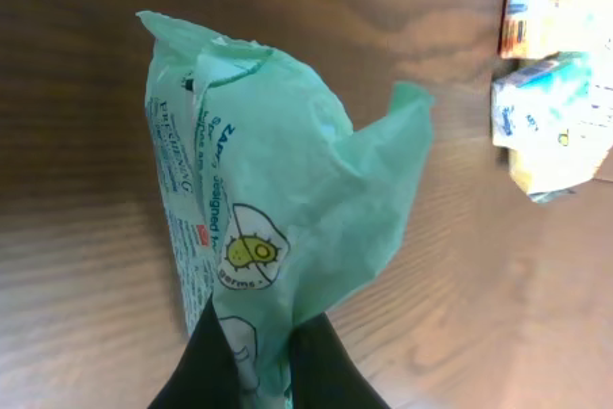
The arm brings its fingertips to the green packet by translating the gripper 6 mm to the right, 39 mm up and 10 mm back.
